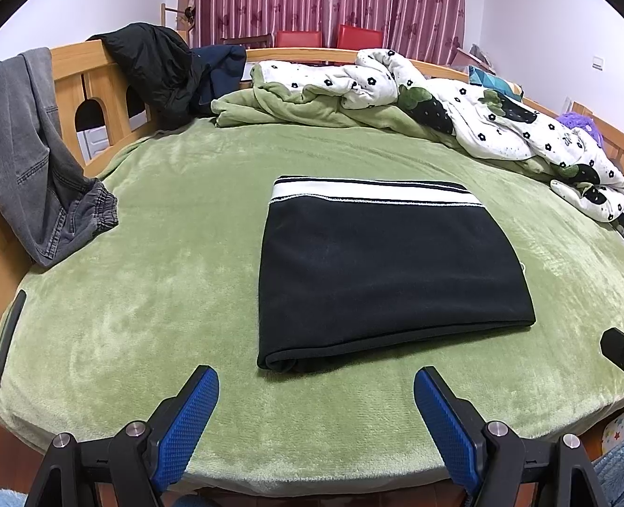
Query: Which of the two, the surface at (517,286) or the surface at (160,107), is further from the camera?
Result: the surface at (160,107)
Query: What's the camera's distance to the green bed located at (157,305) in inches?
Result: 11.4 inches
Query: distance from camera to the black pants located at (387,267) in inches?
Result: 11.8 inches
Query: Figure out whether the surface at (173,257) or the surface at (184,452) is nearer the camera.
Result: the surface at (184,452)
